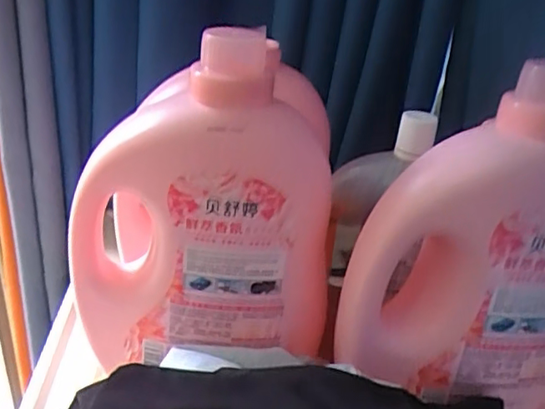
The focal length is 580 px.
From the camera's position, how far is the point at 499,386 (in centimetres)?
49.6

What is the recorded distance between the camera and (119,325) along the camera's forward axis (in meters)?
0.537

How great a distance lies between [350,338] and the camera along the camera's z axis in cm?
48.1

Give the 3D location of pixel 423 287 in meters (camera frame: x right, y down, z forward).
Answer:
(0.124, 0.068, 0.475)

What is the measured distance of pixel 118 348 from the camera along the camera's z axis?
0.541 meters

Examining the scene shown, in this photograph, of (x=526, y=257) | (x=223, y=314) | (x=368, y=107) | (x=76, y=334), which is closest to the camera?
(x=526, y=257)

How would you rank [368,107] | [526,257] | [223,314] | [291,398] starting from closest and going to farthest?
[291,398]
[526,257]
[223,314]
[368,107]

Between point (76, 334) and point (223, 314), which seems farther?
point (76, 334)

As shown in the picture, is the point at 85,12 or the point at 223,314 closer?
the point at 223,314

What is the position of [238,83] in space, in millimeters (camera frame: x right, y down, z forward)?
(-26, -93, 443)

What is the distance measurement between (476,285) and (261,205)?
0.594 feet

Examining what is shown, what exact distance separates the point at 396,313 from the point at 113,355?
0.266m

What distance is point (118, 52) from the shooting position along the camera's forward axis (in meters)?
0.760

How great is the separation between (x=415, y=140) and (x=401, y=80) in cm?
15.6

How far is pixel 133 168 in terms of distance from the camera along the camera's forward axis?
1.626 ft

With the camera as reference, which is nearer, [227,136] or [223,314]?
[227,136]

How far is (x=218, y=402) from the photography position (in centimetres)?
38.5

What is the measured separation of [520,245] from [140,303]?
32.3 centimetres

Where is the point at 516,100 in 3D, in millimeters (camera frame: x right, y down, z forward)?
(188, -80, 448)

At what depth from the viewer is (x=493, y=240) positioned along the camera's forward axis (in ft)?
1.444

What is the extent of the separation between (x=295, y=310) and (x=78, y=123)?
1.519 feet

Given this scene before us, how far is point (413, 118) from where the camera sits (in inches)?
21.78

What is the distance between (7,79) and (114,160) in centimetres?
34.0
